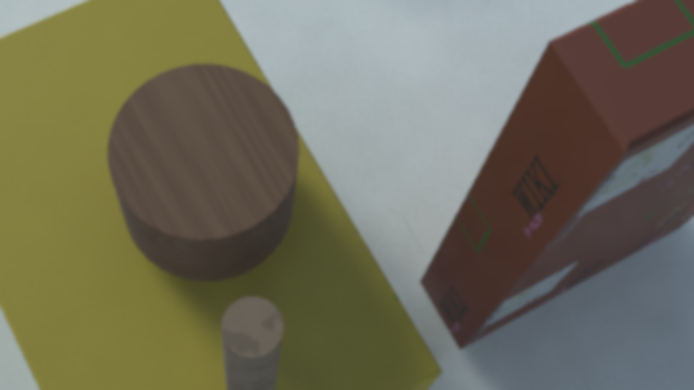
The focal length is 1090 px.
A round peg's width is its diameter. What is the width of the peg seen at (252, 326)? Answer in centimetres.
0.7

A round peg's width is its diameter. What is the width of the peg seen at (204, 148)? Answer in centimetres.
2.8

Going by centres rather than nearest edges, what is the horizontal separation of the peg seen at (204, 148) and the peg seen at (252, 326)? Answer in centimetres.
3.3

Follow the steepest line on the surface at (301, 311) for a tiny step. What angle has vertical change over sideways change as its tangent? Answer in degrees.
0

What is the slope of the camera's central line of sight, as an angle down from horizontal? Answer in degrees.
69

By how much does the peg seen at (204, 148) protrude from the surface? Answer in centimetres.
2.2

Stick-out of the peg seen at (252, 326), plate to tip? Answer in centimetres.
4.5

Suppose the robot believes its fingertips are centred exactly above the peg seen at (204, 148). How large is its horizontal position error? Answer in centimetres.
3.2

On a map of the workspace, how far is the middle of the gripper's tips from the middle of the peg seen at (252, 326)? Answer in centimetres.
1.3

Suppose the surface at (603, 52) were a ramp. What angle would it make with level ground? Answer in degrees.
0

